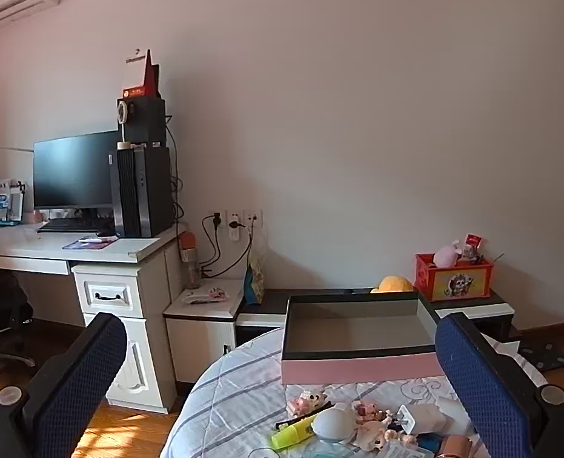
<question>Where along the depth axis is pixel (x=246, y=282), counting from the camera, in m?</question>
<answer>1.597</answer>
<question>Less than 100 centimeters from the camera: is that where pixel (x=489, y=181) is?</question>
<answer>No</answer>
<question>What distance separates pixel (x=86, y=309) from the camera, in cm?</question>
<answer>131.1</answer>
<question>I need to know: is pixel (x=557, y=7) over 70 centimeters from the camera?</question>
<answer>Yes</answer>
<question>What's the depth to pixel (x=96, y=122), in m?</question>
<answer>1.720</answer>
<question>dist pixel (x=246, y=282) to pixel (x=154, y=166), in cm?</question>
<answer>62.9</answer>
